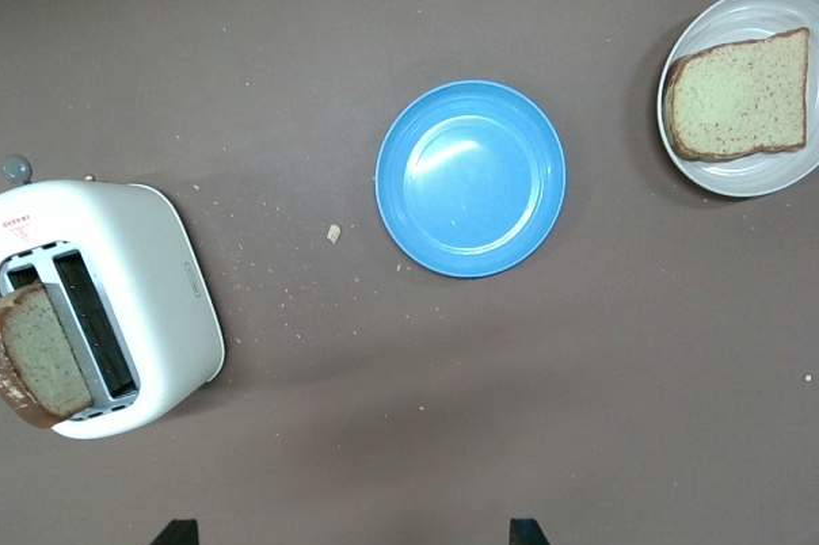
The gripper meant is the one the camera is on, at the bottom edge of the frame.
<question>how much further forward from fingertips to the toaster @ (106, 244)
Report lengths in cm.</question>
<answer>27.6 centimetres</answer>
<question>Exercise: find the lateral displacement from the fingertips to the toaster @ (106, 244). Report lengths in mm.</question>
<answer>Left by 223 millimetres</answer>
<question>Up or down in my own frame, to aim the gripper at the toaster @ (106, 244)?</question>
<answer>Up</answer>
